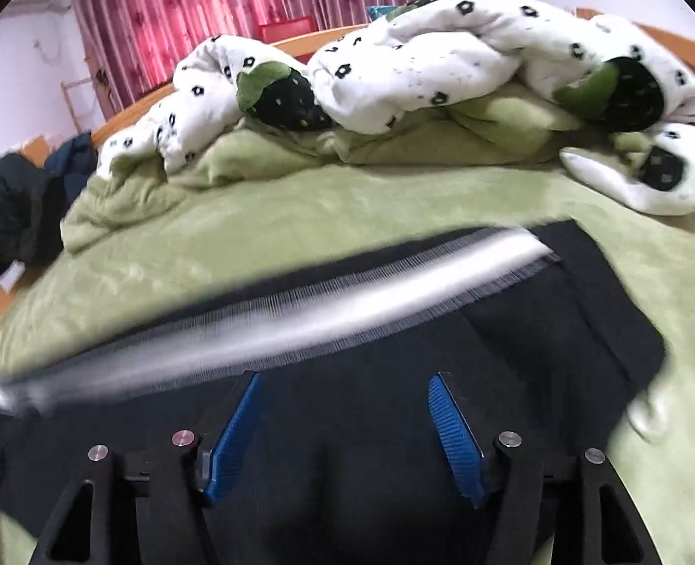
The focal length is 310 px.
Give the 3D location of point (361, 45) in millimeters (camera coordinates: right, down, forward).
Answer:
(22, -368, 381)

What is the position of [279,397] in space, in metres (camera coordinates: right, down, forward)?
(-0.047, 0.079, 0.201)

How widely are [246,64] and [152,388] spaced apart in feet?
1.71

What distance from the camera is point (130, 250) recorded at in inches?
18.55

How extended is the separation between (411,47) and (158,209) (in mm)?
540

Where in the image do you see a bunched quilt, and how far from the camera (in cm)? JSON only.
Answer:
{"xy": [441, 58], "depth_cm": 31.3}

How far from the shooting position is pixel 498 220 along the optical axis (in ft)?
1.04

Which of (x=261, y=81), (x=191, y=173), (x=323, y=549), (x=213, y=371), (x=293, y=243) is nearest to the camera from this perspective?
(x=323, y=549)

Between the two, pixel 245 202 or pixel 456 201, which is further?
pixel 245 202

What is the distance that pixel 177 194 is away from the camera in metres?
0.54

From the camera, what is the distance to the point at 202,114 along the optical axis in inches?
18.01

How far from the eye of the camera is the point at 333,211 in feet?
1.28

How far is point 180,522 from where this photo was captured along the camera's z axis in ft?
0.14

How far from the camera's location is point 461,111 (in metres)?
0.39

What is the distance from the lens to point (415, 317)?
0.22 metres

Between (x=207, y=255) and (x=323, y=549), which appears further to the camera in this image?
(x=207, y=255)

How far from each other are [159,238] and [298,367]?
1.344ft

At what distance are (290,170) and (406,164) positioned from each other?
0.20 m
